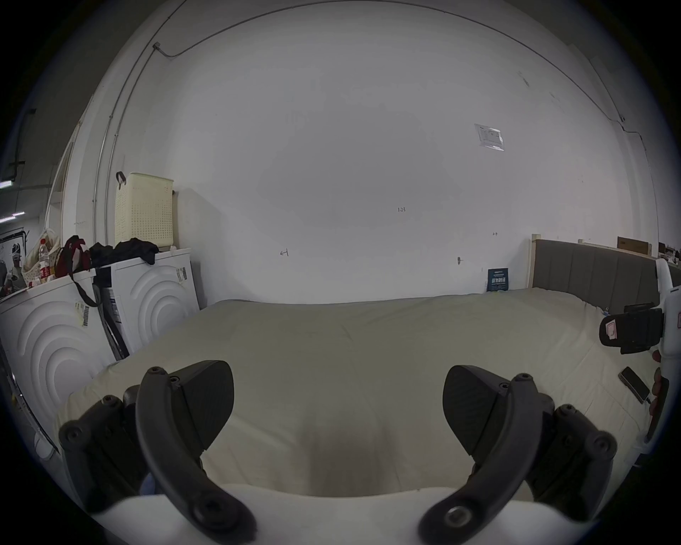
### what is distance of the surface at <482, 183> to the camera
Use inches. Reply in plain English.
The distance from the camera to the surface at <482, 183> is 36.3 inches.

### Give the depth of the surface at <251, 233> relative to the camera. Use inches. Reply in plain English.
Along the camera's viewing axis, the surface at <251, 233> is 42.2 inches out.

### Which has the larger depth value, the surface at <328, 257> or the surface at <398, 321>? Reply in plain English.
Of the surface at <328, 257> and the surface at <398, 321>, the more distant from the viewpoint is the surface at <328, 257>.

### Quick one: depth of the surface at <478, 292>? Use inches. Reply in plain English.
In this image, the depth of the surface at <478, 292> is roughly 41.3 inches.

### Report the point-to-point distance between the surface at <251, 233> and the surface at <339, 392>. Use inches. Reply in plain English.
The straight-line distance between the surface at <251, 233> and the surface at <339, 392> is 38.7 inches.

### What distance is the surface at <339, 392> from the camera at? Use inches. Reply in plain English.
From the viewpoint of this photo, the surface at <339, 392> is 15.4 inches away.

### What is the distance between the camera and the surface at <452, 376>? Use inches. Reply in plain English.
From the viewpoint of this photo, the surface at <452, 376> is 3.3 inches away.

